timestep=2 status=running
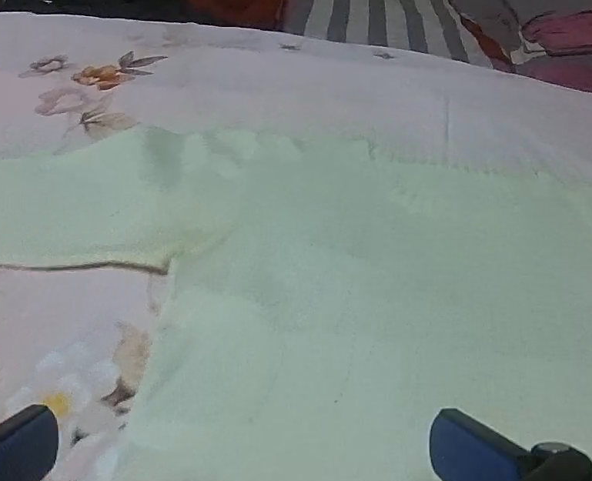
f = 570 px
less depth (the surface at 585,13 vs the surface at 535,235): the surface at 535,235
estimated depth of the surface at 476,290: 14 in
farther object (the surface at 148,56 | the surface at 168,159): the surface at 148,56
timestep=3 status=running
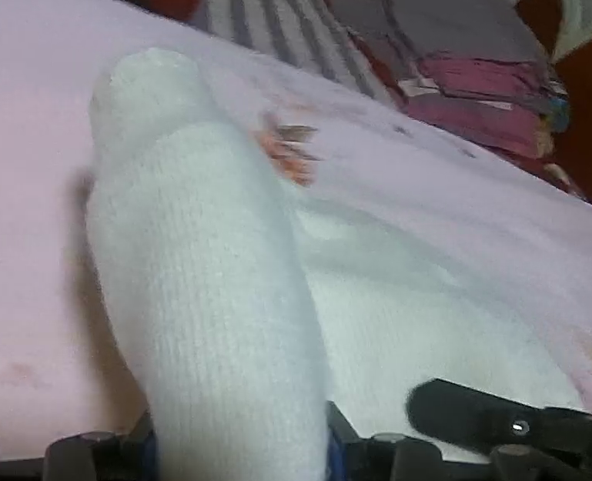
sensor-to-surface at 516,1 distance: 76 in
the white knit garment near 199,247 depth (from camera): 5 in
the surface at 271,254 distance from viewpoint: 6 in
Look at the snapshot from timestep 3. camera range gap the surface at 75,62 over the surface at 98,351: 4 in
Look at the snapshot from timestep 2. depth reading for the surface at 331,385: 11 in
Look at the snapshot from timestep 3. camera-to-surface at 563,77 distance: 66 in
